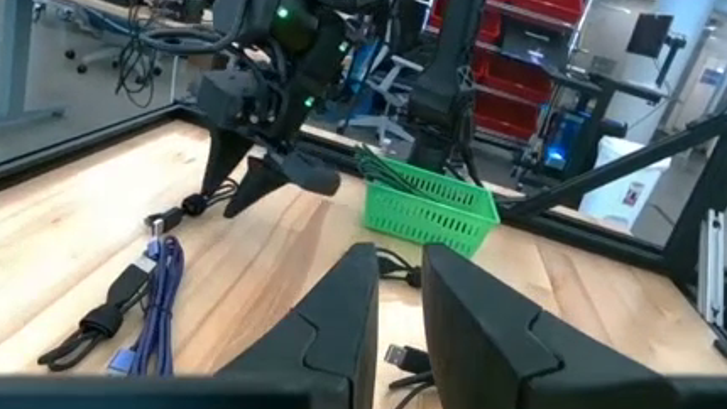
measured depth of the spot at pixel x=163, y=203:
0.532 m
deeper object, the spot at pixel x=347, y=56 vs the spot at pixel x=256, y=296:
the spot at pixel x=347, y=56
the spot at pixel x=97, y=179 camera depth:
0.536 m
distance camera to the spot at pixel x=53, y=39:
4.100 m
